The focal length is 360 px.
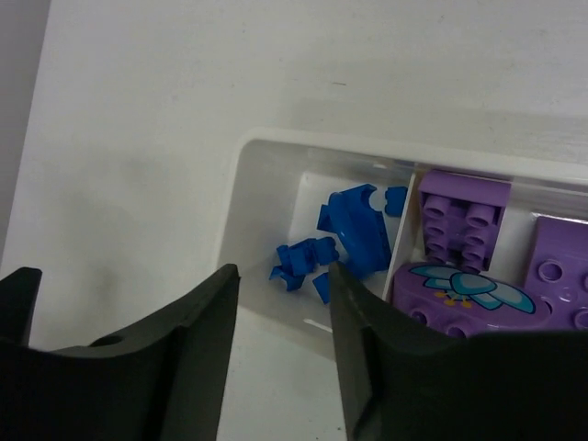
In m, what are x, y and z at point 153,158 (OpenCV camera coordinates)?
(-0.124, -0.057, 0.316)

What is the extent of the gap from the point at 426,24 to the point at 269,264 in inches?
6.67

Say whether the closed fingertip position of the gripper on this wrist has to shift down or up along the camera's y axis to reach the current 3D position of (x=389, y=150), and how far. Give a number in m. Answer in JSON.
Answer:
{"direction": "up", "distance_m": 0.050}

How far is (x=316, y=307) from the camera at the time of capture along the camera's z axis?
232mm

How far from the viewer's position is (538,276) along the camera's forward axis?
15.2cm

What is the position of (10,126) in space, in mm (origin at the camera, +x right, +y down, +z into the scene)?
(-364, -124, 457)

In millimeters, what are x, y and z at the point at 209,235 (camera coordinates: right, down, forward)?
(-66, 10, 280)

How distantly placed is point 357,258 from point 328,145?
0.058 meters

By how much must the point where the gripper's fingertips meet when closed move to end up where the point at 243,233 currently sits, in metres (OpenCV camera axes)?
(-0.025, -0.013, 0.056)

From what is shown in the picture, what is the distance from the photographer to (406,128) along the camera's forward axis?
0.210 metres

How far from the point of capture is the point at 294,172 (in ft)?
0.752

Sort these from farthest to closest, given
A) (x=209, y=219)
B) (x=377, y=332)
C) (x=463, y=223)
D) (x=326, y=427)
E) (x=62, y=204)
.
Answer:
(x=62, y=204), (x=209, y=219), (x=326, y=427), (x=463, y=223), (x=377, y=332)

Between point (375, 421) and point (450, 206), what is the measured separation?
10.2 centimetres

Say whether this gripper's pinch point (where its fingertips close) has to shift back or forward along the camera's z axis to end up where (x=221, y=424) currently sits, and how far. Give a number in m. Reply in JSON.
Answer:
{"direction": "back", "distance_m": 0.046}

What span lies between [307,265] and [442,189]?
0.099 m

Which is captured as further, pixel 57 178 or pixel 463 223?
pixel 57 178

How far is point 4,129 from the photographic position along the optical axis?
0.462 meters

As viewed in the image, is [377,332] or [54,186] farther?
[54,186]

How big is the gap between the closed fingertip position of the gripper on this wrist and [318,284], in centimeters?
7.0

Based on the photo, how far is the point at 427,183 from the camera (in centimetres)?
14.3

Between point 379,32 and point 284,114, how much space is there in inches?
3.09

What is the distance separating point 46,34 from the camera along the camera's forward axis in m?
0.422

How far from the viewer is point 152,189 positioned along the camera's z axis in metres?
0.316

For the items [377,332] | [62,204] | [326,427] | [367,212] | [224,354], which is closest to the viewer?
[377,332]

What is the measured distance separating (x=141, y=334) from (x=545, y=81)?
0.681 feet

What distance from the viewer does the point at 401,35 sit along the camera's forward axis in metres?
0.213

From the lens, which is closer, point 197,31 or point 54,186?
point 197,31
